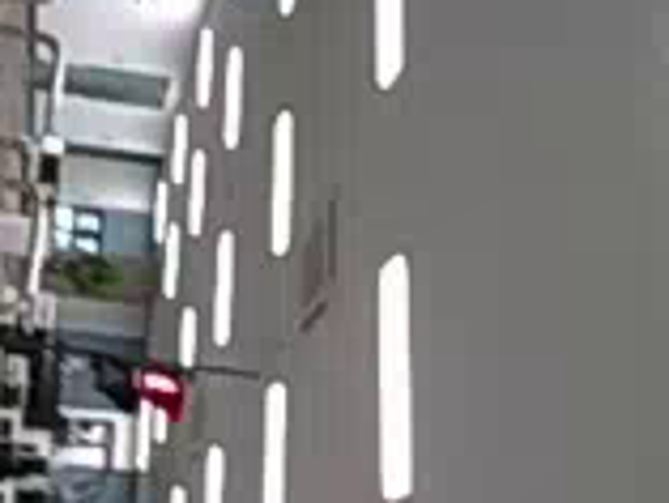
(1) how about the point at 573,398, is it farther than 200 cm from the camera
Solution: Yes
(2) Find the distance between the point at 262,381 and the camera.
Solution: I'd say 746.5 cm.
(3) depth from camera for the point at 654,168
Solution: I'd say 303.4 cm.
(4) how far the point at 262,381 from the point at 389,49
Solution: Best guess: 305.5 cm.
